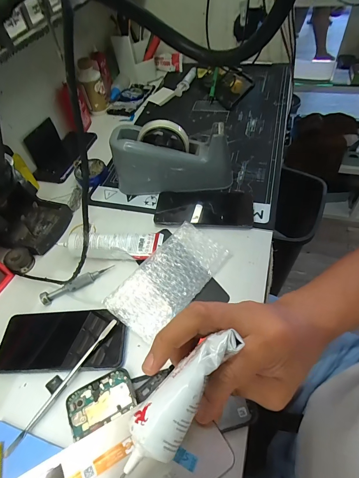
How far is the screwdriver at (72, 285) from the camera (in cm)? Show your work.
Edge pixels: (40, 301), (113, 265)
Physical size across the line of sight ≈ 11.6 cm
Apparent size = sqrt((113 - 40)^2 + (301 - 265)^2) = 81 px
Focal length ≈ 290 px
Depth = focal length * physical size / apparent size = 290 * 11.6 / 81 = 41.5 cm
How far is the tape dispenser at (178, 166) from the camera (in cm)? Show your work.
Edge pixels: (113, 162), (230, 153)
Physical size across the line of sight ≈ 20.1 cm
Apparent size = sqrt((230 - 113)^2 + (162 - 153)^2) = 117 px
Depth = focal length * physical size / apparent size = 290 * 20.1 / 117 = 49.8 cm
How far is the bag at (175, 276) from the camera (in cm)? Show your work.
Edge pixels: (209, 237), (125, 325)
Physical size across the line of sight ≈ 16.9 cm
Apparent size = sqrt((209 - 125)^2 + (325 - 237)^2) = 122 px
Depth = focal length * physical size / apparent size = 290 * 16.9 / 122 = 40.2 cm
